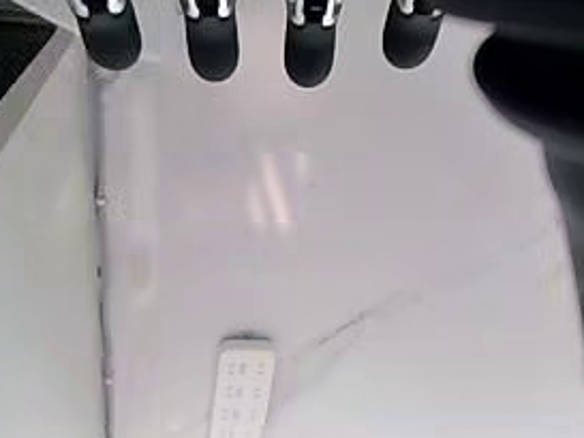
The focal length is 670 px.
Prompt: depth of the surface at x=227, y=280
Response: The distance between the lens and the surface at x=227, y=280 is 819mm.

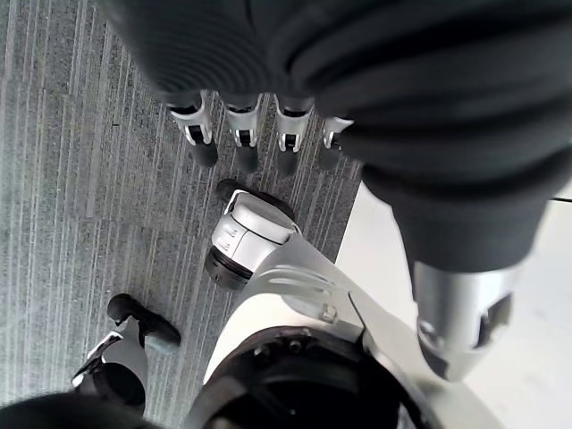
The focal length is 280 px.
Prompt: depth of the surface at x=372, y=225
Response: The distance between the lens and the surface at x=372, y=225 is 646mm.

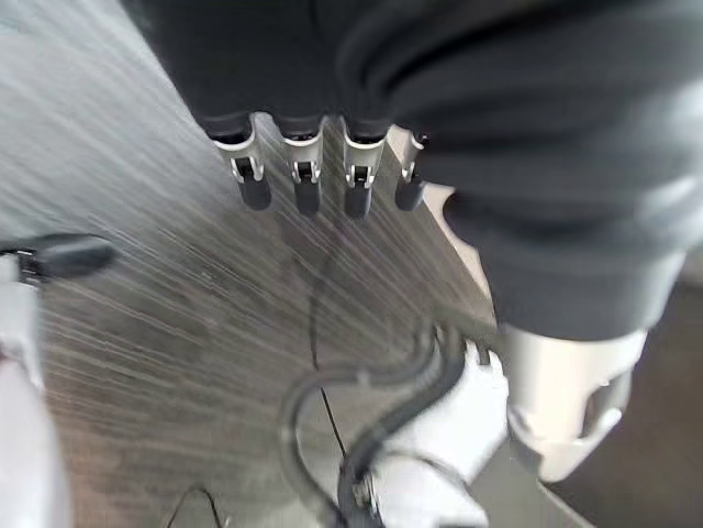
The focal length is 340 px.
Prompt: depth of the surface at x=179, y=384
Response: The distance between the lens and the surface at x=179, y=384 is 741mm.

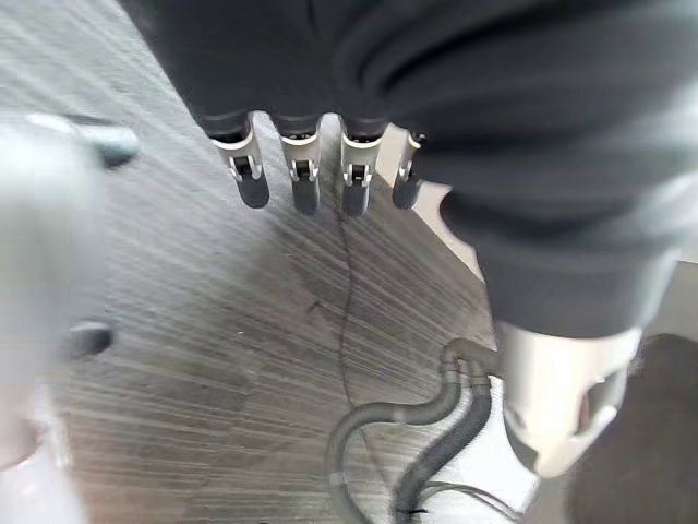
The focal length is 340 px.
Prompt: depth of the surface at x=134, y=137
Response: The distance between the lens and the surface at x=134, y=137 is 550mm.

